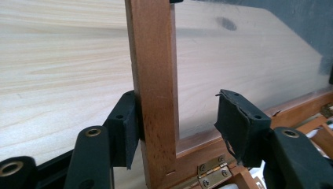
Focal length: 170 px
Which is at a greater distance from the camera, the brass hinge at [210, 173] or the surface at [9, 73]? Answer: surface at [9, 73]
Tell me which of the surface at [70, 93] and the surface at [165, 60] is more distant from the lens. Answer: surface at [70, 93]
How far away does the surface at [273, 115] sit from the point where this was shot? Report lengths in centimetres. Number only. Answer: 16.1
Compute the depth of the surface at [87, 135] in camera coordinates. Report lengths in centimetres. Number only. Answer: 6.6
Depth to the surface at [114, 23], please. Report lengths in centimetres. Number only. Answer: 25.1
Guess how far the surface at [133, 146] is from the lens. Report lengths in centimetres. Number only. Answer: 8.0
